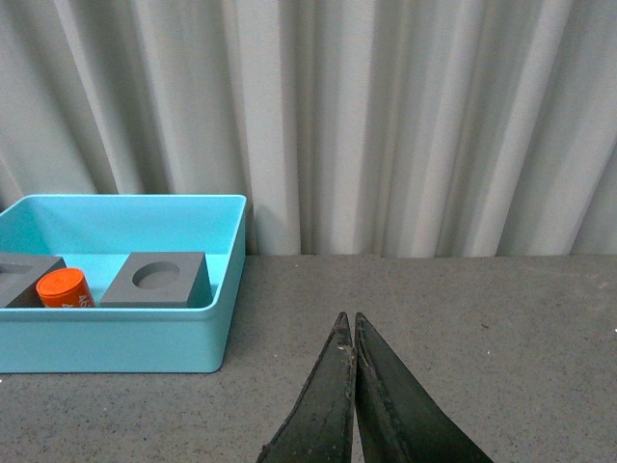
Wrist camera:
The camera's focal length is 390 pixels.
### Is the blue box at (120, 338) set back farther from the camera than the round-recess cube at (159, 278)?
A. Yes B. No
B

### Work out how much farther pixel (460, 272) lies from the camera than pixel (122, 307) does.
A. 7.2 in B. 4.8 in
A

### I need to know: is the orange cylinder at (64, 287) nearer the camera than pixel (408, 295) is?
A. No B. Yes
B

